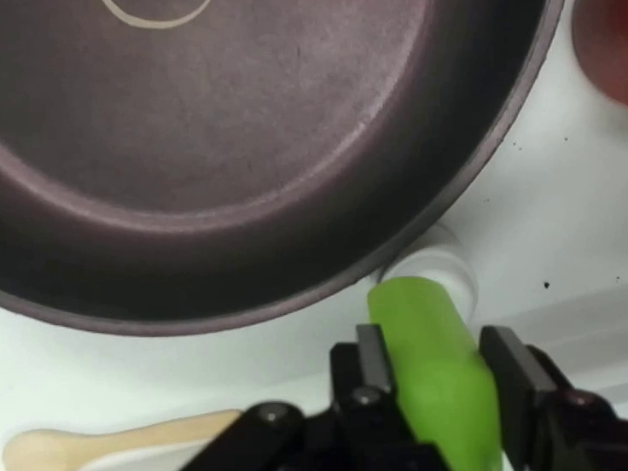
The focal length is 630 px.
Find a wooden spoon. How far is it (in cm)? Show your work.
Pixel: (48, 453)
Edges: (4, 465), (236, 410)
Size in pixels = √((236 − 4)² + (465 − 410)²) = 238 px
True size ≈ 12.6 cm
Depth = focal length × true size ÷ size in pixels = 630 × 12.6 ÷ 238 = 33.4 cm
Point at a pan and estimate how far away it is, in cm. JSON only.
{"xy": [154, 159], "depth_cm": 29.0}
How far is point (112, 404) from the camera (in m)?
0.322
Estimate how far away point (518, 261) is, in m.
0.299
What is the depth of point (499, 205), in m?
0.293
